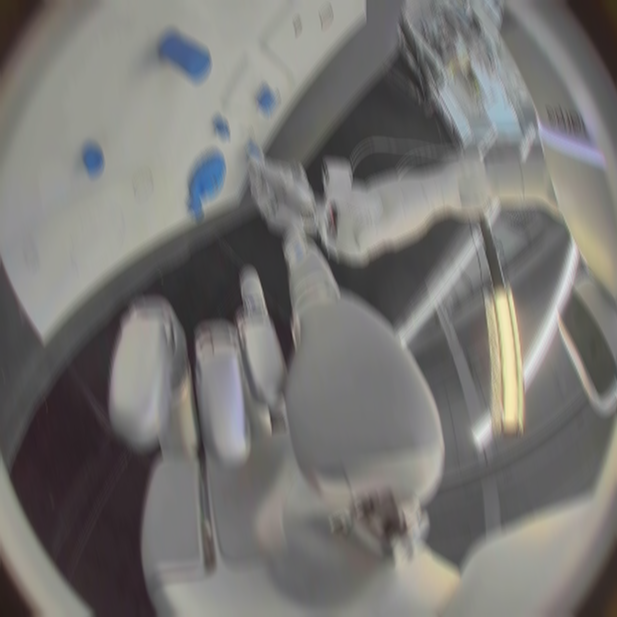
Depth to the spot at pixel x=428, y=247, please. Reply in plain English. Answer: The distance between the camera and the spot at pixel x=428, y=247 comes out to 120 cm.
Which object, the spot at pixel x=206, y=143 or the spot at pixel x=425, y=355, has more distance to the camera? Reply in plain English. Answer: In terms of distance to the camera, between the spot at pixel x=206, y=143 and the spot at pixel x=425, y=355 the larger belongs to the spot at pixel x=425, y=355.
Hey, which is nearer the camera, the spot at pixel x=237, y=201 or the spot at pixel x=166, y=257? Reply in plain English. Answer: The nearer to the camera, of the spot at pixel x=237, y=201 and the spot at pixel x=166, y=257, is the spot at pixel x=166, y=257.
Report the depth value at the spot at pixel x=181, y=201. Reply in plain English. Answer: The spot at pixel x=181, y=201 appears at a camera distance of 21 cm.
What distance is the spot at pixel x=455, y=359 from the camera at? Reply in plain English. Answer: In camera coordinates, the spot at pixel x=455, y=359 has a depth of 195 cm.
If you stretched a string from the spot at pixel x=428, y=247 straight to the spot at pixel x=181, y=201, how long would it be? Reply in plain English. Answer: The 3D distance between the spot at pixel x=428, y=247 and the spot at pixel x=181, y=201 comes to 148 cm.
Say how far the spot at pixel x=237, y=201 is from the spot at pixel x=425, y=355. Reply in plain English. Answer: Between the spot at pixel x=237, y=201 and the spot at pixel x=425, y=355, the distance is 306 cm.
